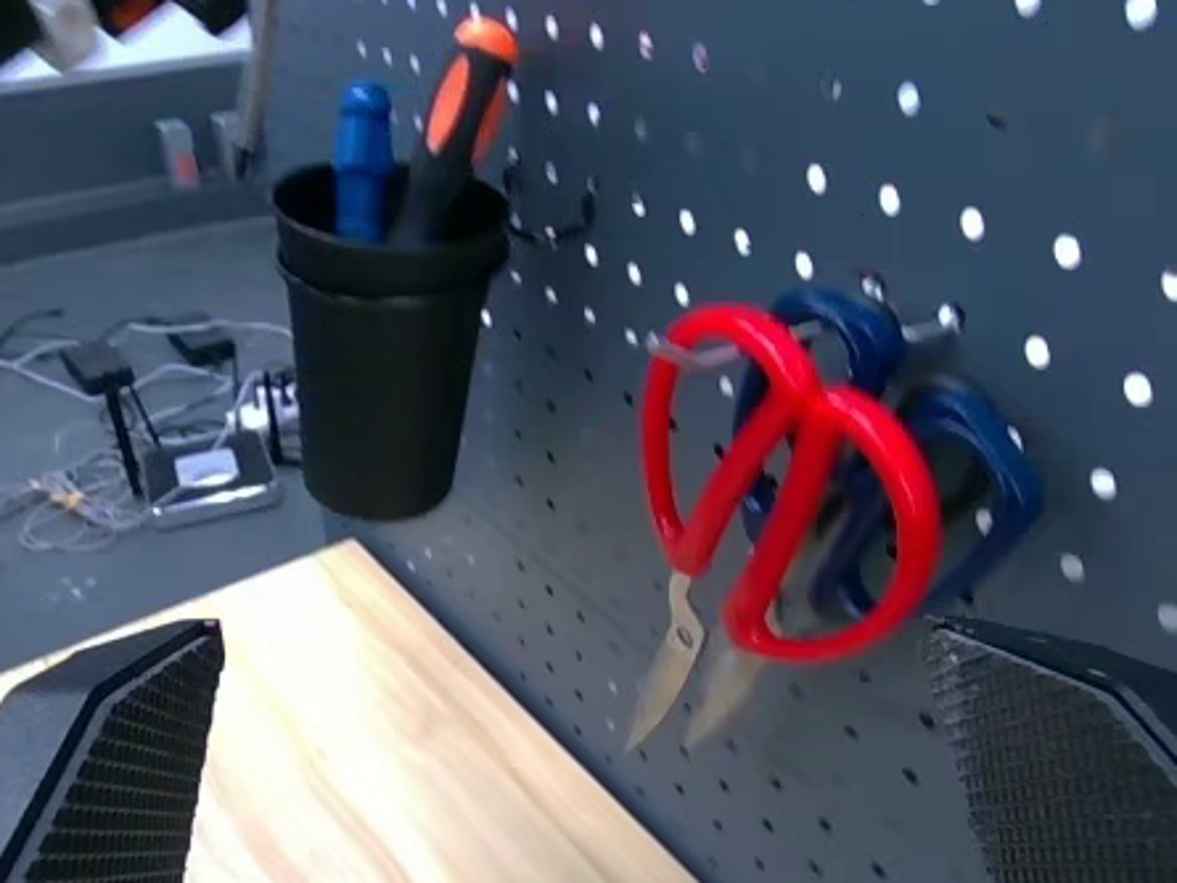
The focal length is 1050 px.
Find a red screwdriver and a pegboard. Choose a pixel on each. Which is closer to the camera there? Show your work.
Red screwdriver: pixel (469, 104), depth: about 33.6 cm
Pegboard: pixel (1051, 125), depth: about 20.7 cm
Depths: 20.7 < 33.6
Answer: pegboard
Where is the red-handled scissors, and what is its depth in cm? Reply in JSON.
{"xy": [823, 421], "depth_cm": 20.9}
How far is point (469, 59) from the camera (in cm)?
33.4
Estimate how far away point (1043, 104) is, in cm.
20.7
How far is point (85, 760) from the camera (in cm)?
7.3
